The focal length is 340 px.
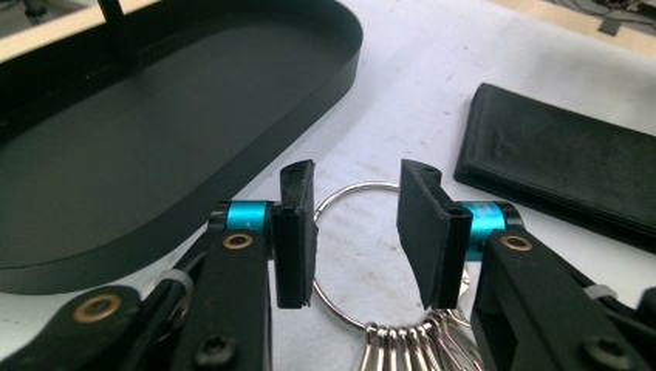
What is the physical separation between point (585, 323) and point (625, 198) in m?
0.193

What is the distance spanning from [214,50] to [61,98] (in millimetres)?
113

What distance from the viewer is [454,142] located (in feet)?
0.763

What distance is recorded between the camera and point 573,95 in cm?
28.4

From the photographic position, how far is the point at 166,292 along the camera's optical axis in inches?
2.60

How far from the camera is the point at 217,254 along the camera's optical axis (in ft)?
0.223

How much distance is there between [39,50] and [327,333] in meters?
0.238

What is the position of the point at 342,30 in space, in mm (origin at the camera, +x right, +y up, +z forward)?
(13, 131, 284)

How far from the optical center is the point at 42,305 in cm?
14.5

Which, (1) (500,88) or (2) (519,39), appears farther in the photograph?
(2) (519,39)

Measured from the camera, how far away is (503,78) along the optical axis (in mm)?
290

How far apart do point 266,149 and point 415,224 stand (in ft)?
0.386

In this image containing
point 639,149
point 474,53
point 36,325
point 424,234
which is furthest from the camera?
point 474,53

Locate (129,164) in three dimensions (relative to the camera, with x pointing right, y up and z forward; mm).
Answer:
(-116, 11, 195)

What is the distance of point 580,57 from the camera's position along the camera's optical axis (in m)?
0.325

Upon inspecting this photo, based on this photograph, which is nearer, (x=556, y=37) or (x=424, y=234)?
(x=424, y=234)

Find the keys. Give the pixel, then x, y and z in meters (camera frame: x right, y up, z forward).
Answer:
(403, 342), at (0.034, -0.070, 0.147)

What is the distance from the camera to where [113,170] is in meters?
0.191
